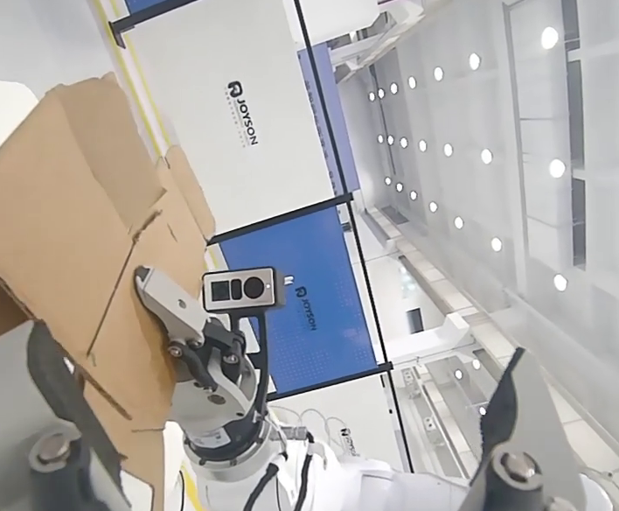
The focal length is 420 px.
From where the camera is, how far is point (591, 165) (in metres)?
4.317

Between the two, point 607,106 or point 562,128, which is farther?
point 562,128

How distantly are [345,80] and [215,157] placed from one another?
460.6 centimetres

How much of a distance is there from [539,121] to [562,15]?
980 millimetres

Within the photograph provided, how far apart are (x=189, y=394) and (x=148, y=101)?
3047 mm

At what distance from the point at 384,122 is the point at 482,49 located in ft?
6.229

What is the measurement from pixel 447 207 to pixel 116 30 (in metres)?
5.359

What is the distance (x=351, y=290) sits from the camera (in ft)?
10.606

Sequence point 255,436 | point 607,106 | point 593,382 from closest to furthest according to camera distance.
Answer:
point 255,436, point 607,106, point 593,382

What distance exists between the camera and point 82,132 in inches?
7.44

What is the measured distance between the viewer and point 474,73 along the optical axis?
563.0 cm

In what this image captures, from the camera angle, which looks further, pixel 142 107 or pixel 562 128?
pixel 562 128

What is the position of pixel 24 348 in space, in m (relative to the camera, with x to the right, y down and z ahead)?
(-0.066, 0.021, 0.091)

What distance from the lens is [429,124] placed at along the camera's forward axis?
22.166ft

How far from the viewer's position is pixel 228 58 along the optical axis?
284.7 centimetres

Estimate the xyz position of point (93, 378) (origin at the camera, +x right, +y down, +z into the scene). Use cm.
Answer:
(-9.0, 5.0, 16.3)

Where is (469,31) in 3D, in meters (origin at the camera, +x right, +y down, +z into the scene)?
(1.944, -2.703, 5.585)

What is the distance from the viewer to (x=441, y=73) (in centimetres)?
629.2

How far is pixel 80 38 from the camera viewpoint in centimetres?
229.7

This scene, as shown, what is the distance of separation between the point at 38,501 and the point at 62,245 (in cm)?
12.2

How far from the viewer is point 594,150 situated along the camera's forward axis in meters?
4.245

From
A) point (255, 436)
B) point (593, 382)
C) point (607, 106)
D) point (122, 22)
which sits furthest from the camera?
point (593, 382)

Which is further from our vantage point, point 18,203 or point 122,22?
point 122,22
